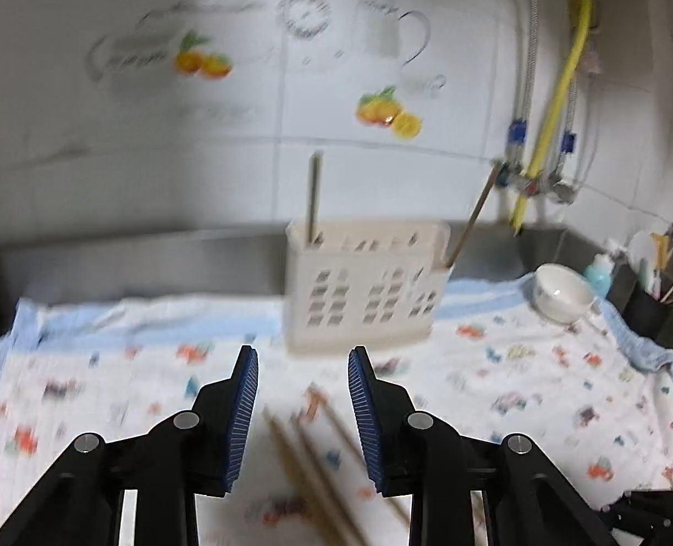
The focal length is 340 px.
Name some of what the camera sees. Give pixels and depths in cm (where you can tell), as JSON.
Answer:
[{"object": "white bowl", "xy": [561, 291]}, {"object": "blue bottle", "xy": [599, 269]}, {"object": "cream slotted utensil holder", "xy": [363, 285], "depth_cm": 35.4}]

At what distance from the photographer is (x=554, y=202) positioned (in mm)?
625

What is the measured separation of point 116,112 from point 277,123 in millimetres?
198

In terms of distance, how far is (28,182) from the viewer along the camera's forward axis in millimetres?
283

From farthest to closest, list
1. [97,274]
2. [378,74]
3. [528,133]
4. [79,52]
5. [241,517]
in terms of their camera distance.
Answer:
1. [528,133]
2. [378,74]
3. [97,274]
4. [79,52]
5. [241,517]

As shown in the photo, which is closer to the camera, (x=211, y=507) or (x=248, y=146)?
(x=211, y=507)

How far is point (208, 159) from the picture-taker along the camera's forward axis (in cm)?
36.8

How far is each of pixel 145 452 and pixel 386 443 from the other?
0.189 ft

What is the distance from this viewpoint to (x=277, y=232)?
1.367 feet

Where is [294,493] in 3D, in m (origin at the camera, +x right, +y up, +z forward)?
(-0.031, -0.184, 0.238)

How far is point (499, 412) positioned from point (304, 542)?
254mm

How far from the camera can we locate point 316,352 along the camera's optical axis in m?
0.389

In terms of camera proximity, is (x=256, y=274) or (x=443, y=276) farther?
(x=256, y=274)

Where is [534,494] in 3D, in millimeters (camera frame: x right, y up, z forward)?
(44, -47, 52)

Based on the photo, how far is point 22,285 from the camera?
1.024ft

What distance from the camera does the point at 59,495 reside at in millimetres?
42

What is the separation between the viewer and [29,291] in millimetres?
320

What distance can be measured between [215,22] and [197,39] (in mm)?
29
